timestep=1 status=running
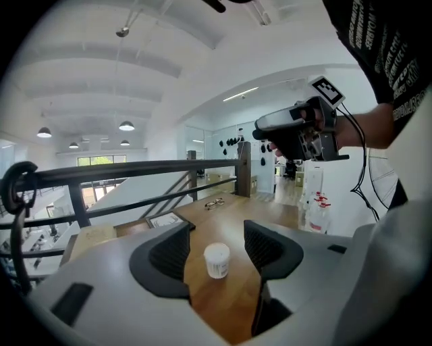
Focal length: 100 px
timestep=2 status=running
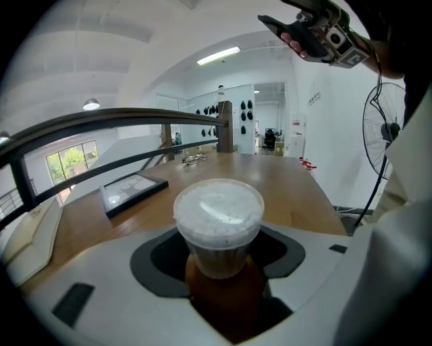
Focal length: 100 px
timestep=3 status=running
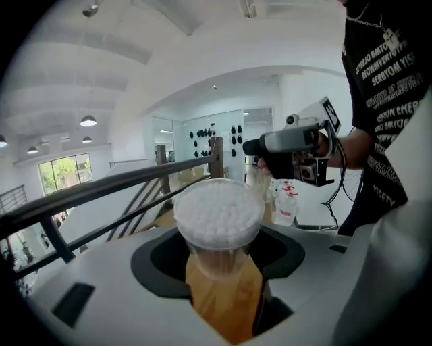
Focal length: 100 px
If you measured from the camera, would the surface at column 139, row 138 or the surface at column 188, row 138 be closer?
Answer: It looks like the surface at column 139, row 138 is nearer.
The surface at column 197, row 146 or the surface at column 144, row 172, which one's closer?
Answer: The closer one is the surface at column 144, row 172.
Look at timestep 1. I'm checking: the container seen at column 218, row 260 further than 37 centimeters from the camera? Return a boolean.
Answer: False
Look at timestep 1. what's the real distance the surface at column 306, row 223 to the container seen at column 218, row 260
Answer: Straight line: 188 centimeters.
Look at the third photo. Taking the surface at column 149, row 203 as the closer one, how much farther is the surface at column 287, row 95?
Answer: Around 104 centimeters, I think.
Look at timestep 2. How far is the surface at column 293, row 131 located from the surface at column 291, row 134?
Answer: They're about 8 centimeters apart.
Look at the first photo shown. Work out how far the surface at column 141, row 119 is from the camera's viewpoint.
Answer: Looks like 405 centimeters.
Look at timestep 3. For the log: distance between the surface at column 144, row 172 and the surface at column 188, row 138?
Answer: Roughly 369 centimeters.
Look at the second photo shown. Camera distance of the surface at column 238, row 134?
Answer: Roughly 308 centimeters.
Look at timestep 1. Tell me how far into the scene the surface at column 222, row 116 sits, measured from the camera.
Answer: Looks like 390 centimeters.
